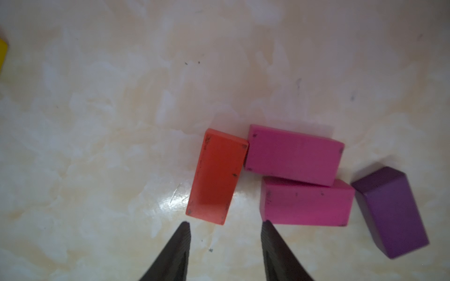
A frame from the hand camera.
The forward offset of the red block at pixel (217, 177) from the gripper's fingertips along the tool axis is 0.021 m.
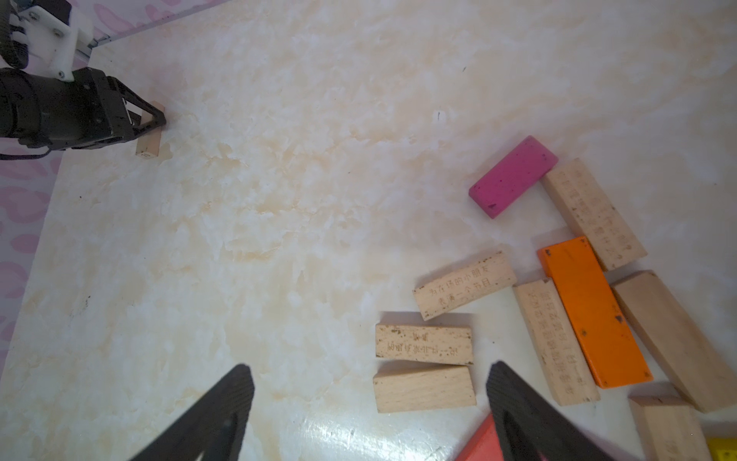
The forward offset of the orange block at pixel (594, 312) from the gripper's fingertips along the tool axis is 0.071 m.
